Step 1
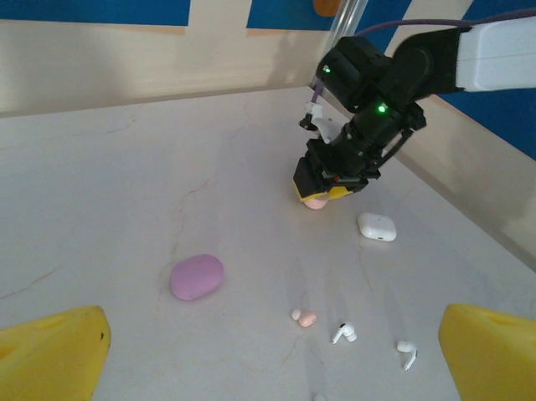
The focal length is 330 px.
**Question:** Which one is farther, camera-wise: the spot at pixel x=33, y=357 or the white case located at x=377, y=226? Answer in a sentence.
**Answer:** Out of the spot at pixel x=33, y=357 and the white case located at x=377, y=226, the one further from the camera is the white case located at x=377, y=226.

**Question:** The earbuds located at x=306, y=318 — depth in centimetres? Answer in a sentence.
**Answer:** From the viewpoint of this photo, the earbuds located at x=306, y=318 are 37.1 cm away.

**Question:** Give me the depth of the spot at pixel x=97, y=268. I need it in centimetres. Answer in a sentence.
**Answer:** The image puts the spot at pixel x=97, y=268 at a depth of 35.5 cm.

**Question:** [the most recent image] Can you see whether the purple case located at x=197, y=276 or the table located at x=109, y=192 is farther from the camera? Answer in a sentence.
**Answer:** Between the purple case located at x=197, y=276 and the table located at x=109, y=192, the one lying at greater depth is the table.

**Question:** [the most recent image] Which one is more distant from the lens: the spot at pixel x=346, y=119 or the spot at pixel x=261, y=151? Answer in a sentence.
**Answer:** For the spot at pixel x=346, y=119 versus the spot at pixel x=261, y=151, the deeper object is the spot at pixel x=346, y=119.

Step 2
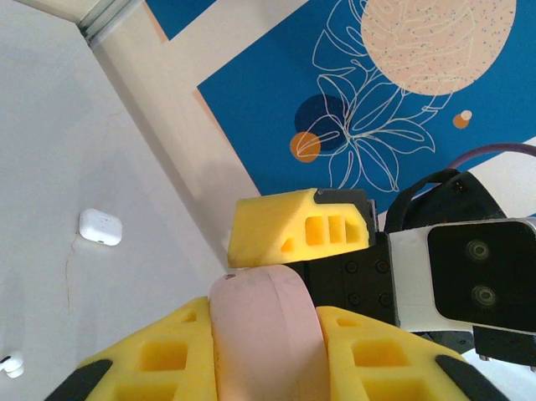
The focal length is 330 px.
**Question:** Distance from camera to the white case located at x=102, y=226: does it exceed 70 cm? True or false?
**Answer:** false

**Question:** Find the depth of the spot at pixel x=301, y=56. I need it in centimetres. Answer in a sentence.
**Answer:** The spot at pixel x=301, y=56 sits 63.2 cm from the camera.

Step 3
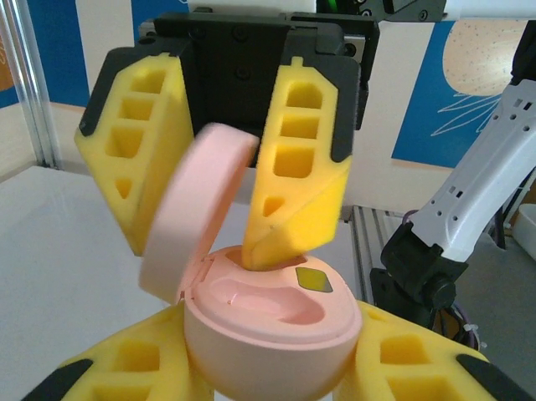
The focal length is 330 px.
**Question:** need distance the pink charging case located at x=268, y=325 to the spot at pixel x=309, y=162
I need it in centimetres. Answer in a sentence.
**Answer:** From the pink charging case located at x=268, y=325 to the spot at pixel x=309, y=162 it is 4.9 cm.

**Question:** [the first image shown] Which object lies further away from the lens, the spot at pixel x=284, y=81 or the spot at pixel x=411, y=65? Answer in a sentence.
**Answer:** Between the spot at pixel x=411, y=65 and the spot at pixel x=284, y=81, the one that lies farther from the camera is the spot at pixel x=284, y=81.

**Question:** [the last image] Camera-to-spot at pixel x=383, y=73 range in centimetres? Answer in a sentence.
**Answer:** The z-distance from the camera to the spot at pixel x=383, y=73 is 60.4 cm.

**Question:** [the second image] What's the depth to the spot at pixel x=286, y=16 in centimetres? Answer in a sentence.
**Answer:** The spot at pixel x=286, y=16 sits 62.4 cm from the camera.

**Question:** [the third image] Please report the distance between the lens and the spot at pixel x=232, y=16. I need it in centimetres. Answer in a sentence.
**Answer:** The camera depth at the spot at pixel x=232, y=16 is 12.3 cm.

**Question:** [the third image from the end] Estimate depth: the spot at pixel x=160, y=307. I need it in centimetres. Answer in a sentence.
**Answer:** The camera sees the spot at pixel x=160, y=307 at a depth of 34.5 cm.

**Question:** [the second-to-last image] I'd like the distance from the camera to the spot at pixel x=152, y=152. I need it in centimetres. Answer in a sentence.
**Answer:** The spot at pixel x=152, y=152 has a depth from the camera of 66.9 cm.

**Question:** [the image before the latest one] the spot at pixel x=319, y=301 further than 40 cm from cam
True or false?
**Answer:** false

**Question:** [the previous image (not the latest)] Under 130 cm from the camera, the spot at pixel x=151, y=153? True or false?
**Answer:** true

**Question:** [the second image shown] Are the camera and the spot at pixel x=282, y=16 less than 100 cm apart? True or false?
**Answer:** true

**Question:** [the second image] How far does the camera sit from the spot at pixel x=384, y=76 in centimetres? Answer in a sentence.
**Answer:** The image puts the spot at pixel x=384, y=76 at a depth of 60.2 cm.

